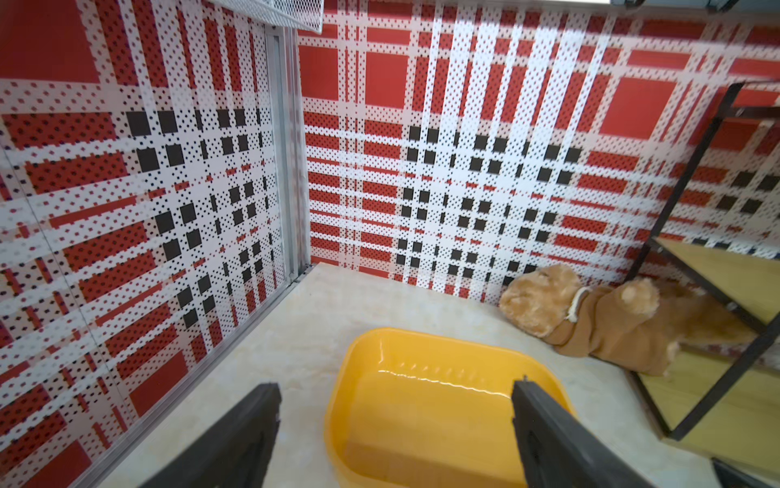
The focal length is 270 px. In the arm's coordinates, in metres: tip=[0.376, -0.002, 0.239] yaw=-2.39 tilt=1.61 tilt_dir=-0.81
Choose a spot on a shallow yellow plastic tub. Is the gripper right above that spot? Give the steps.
Shallow yellow plastic tub: at (418, 419)
Spot straight below the gripper: below the picture
Error right in the picture ≈ 0.059 m
Error up in the picture ≈ 0.146 m
Picture right, in the arm's axes = (cos(yaw), sin(yaw)) = (cos(-2.39), sin(-2.39)) = (-0.731, -0.683)
Picture up, in the arm's axes = (-sin(yaw), cos(yaw)) = (0.683, -0.731)
Move = error right × picture right + error up × picture up = 0.059 × (-0.731, -0.683) + 0.146 × (0.683, -0.731) = (0.057, -0.147) m
Goal = tip + move = (0.376, -0.002) + (0.057, -0.147) = (0.433, -0.149) m
Distance to move = √(0.057² + (-0.147)²) = 0.158 m
Lined up (within 0.02 m)? 0.158 ≥ 0.02, so no
